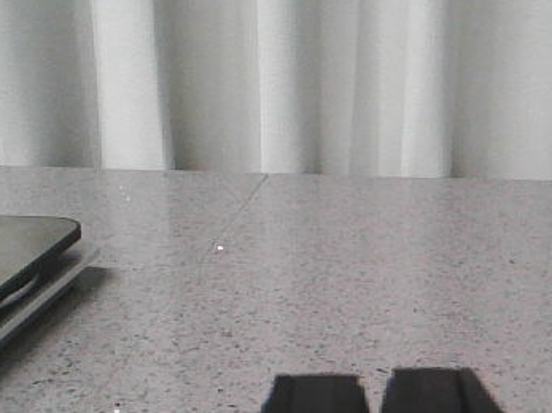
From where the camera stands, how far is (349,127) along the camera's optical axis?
73.1 centimetres

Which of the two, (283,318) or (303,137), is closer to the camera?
(283,318)

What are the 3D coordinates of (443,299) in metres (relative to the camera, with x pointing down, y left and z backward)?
(0.054, -0.096, -0.445)

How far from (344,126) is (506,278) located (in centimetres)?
29.8

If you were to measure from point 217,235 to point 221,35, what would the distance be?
9.71 inches

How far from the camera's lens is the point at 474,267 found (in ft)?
1.605

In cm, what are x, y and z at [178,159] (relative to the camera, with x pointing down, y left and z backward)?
(-4.5, 9.2, -76.1)

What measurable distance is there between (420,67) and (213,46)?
0.193 meters

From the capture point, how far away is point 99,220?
60.6 cm

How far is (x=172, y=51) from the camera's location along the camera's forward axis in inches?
28.90

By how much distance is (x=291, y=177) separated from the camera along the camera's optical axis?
0.717 metres

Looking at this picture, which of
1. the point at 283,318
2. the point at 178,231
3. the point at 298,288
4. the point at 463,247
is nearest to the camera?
the point at 283,318

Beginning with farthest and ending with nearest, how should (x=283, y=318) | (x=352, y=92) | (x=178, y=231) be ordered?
(x=352, y=92)
(x=178, y=231)
(x=283, y=318)

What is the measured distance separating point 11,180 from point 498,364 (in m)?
0.496

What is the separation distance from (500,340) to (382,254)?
13.6 centimetres

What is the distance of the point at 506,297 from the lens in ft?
1.457

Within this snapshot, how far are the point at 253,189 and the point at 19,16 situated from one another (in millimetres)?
269

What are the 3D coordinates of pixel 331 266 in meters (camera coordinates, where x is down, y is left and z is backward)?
(0.038, -0.036, -0.499)

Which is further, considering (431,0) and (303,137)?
(303,137)

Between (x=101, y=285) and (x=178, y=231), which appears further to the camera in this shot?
(x=178, y=231)

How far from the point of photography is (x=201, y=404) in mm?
344

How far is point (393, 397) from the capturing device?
0.329 ft

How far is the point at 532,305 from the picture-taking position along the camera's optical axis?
431 millimetres
